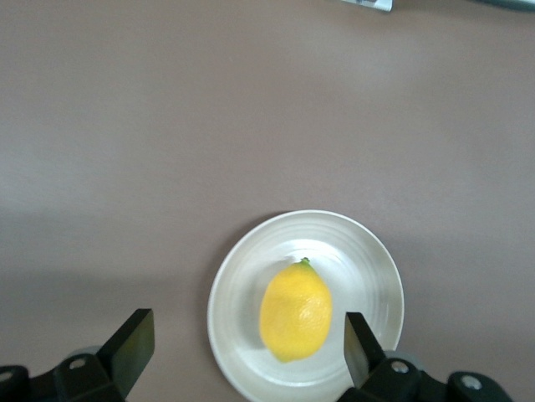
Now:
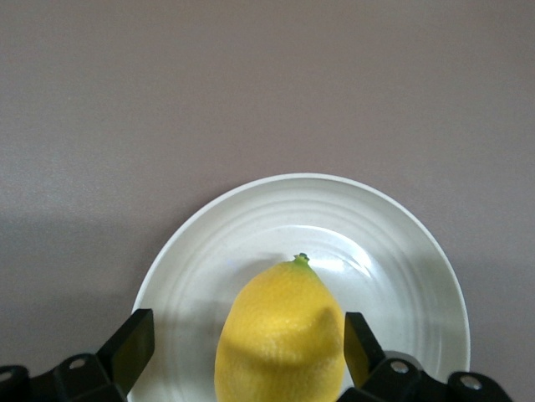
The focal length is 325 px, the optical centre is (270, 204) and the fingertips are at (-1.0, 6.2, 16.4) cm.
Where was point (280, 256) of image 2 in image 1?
[291, 258]
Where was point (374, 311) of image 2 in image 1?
[349, 288]
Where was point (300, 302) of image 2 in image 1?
[306, 286]
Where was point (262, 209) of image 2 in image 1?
[279, 230]
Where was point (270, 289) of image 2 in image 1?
[289, 279]
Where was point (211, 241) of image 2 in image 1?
[249, 251]
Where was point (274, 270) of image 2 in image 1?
[290, 268]
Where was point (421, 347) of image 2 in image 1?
[377, 309]
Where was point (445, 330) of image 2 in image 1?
[390, 297]
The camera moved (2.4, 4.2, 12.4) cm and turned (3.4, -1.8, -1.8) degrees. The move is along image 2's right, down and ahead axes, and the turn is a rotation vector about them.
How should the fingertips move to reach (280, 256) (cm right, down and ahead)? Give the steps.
Match in image 1: (291, 258)
Lens distortion: small
With the camera's turn undone = (291, 258) rotated by (-3.4, 1.8, 1.8) degrees = (300, 279)
Parallax in y = 279 - 256 = 23 px
Pixels from centre = 279 - 204 = 75 px
Depth = (focal length * move down - pixels from centre * move ahead) / parallax = (325 * 4.2 - 75 * 12.4) / 23 = (1365 - 930) / 23 = 435 / 23 = 18.9 cm
Right of the camera = (x - centre x) * depth / focal length = (280 - 270) * 18.9 / 325 = 0.6 cm
Down from the camera = (y - centre y) * depth / focal length = (256 - 204) * 18.9 / 325 = 3.0 cm
From the fingertips = (right, down, depth) - fingertips = (0.6, 3.0, 18.9) - (-1.0, 6.2, 16.4) = (1.6, -3.2, 2.5) cm
Between the fingers? no
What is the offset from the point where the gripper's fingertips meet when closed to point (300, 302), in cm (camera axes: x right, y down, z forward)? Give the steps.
Match in image 1: (306, 286)
Lens distortion: small, but the shift is too small to rely on once the turn is undone
Depth ~ 14.7 cm
Right of the camera = (x - centre x) * depth / focal length = (300 - 270) * 14.7 / 325 = 1.4 cm
Down from the camera = (y - centre y) * depth / focal length = (302 - 204) * 14.7 / 325 = 4.4 cm
From the fingertips = (right, down, depth) - fingertips = (1.4, 4.4, 14.7) - (-1.0, 6.2, 16.4) = (2.4, -1.8, -1.7) cm
Between the fingers? no
